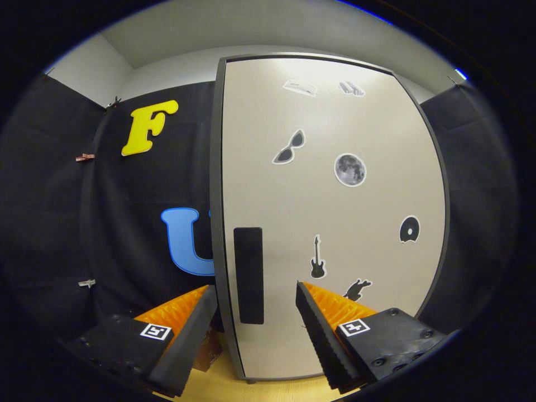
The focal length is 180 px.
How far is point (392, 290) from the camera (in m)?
0.190
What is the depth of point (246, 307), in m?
0.204
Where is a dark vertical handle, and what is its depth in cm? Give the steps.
Pixel: (249, 274)
Edge pixels: (236, 276), (263, 275)
Apparent size = √((263 - 236)² + (276 - 275)²) = 27 px
Actual size ≈ 3.2 cm
Distance from the camera = focal length · actual size / apparent size = 180 · 3.2 / 27 = 21.3 cm
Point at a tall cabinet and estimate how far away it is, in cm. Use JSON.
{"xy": [334, 212], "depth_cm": 20.2}
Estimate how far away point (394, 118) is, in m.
0.191
